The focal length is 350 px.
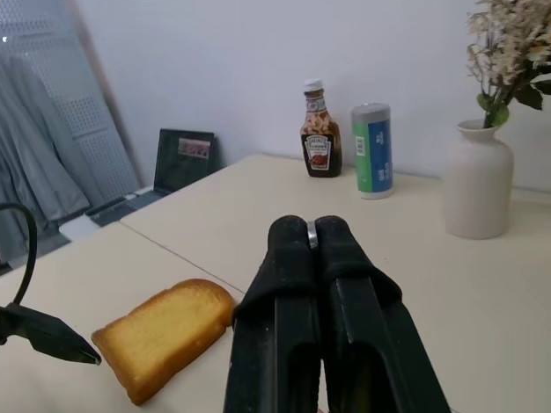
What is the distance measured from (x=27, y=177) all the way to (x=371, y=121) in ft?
3.894

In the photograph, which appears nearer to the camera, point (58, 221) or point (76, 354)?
point (76, 354)

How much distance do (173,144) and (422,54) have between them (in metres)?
0.808

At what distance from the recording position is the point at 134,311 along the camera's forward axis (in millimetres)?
390

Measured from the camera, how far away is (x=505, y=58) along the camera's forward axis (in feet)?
1.079

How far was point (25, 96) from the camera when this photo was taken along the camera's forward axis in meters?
1.153

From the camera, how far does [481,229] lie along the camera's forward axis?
0.424 m

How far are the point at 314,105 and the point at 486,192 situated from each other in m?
0.324

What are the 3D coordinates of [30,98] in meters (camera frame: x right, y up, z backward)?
(-0.835, 0.368, -1.164)

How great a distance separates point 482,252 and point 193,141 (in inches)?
33.06

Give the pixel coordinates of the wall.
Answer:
(258, 55)

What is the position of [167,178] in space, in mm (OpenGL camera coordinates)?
(-356, 91, -1145)

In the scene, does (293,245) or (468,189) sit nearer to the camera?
(293,245)

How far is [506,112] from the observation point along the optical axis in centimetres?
37.0

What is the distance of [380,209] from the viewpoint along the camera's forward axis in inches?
21.06

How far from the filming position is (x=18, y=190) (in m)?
1.168

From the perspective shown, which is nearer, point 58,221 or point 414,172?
point 414,172

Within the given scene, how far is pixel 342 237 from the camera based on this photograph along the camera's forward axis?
8.5 cm
